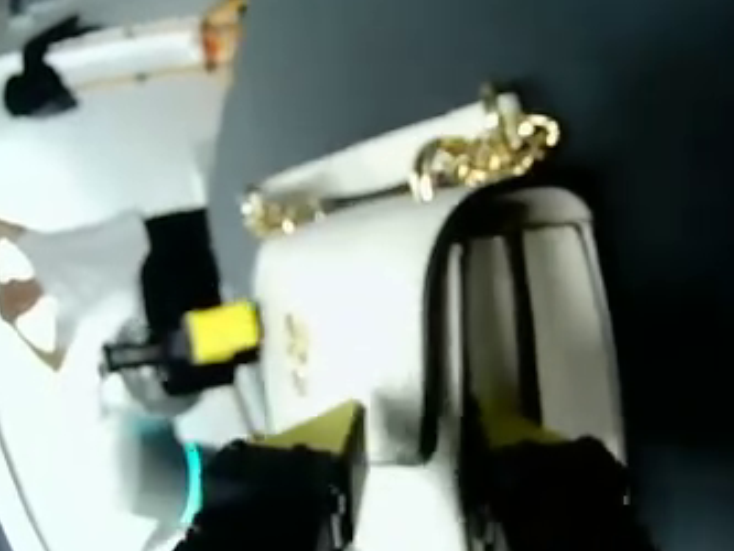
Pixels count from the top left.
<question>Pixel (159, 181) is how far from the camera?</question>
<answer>It's about 266.9 centimetres away.</answer>
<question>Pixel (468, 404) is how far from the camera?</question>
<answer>It's about 10.7 centimetres away.</answer>
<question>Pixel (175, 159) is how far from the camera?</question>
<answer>It's about 273.7 centimetres away.</answer>
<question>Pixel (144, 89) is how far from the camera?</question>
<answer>It's about 275.3 centimetres away.</answer>
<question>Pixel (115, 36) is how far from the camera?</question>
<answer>It's about 262.8 centimetres away.</answer>
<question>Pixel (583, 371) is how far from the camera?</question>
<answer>It's about 10.8 centimetres away.</answer>
